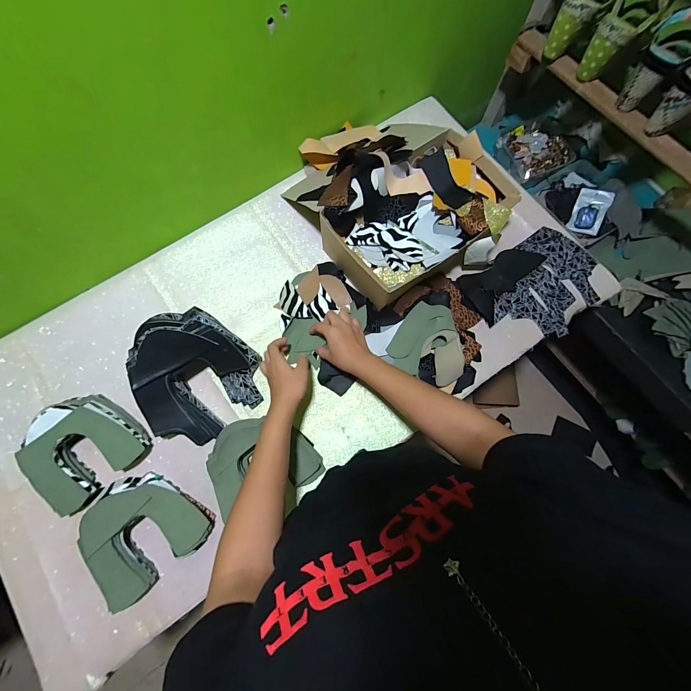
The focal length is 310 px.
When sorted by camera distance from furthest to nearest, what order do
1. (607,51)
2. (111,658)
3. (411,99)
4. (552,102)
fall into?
(552,102) → (411,99) → (607,51) → (111,658)

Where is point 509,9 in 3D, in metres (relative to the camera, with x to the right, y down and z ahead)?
(0.378, -0.775, 0.706)

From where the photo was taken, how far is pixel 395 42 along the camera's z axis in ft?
1.89

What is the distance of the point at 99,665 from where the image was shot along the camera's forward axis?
17.95 inches

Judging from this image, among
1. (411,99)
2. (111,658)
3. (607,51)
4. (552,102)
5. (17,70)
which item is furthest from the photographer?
(552,102)

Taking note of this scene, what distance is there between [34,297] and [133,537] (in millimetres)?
478

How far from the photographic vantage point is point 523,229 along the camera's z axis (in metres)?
0.65

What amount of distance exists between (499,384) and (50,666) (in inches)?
54.96

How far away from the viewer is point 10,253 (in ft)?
1.60

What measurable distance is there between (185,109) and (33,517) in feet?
2.29

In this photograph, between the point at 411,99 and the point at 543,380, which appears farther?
the point at 543,380

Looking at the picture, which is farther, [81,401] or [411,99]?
[411,99]

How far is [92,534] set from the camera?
454mm

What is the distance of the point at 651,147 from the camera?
22.43 inches

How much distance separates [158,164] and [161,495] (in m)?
0.55

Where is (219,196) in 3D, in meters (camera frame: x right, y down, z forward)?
(-0.261, -0.308, 0.632)

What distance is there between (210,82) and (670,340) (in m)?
1.06

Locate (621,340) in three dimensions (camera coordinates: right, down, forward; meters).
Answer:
(0.640, -0.011, 0.709)

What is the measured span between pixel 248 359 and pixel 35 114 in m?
0.42

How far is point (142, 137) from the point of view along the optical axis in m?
0.49

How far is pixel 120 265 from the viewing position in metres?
0.62

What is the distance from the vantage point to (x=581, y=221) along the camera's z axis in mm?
729

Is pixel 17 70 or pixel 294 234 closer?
pixel 17 70
